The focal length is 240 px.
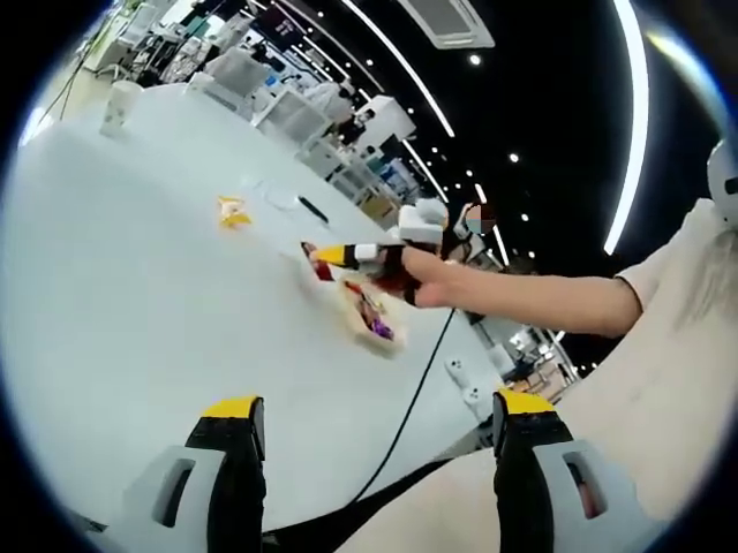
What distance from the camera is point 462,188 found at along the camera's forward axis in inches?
200.95

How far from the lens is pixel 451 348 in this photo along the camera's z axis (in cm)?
95.2

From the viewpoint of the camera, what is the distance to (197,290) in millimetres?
227

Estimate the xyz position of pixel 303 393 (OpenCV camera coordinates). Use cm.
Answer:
(-8.5, 13.4, 26.5)

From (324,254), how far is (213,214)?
0.655ft

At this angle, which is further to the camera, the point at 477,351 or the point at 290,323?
the point at 477,351

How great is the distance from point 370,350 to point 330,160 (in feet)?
9.308

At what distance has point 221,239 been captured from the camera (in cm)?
31.1

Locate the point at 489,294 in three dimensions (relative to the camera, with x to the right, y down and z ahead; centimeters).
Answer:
(15.3, 1.5, 30.0)

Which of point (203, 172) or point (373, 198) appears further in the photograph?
point (373, 198)

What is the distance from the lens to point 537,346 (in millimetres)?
4737

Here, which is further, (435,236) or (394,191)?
(394,191)

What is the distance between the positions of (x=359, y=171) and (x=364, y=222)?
2.265 meters

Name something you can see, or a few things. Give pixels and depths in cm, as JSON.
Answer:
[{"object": "tray", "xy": [367, 317], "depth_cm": 48.2}]

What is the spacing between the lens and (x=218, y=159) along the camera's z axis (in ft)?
1.398

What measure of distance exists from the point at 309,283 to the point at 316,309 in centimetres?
5.8

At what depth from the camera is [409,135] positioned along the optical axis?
5126 mm

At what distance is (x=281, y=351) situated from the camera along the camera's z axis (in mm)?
282
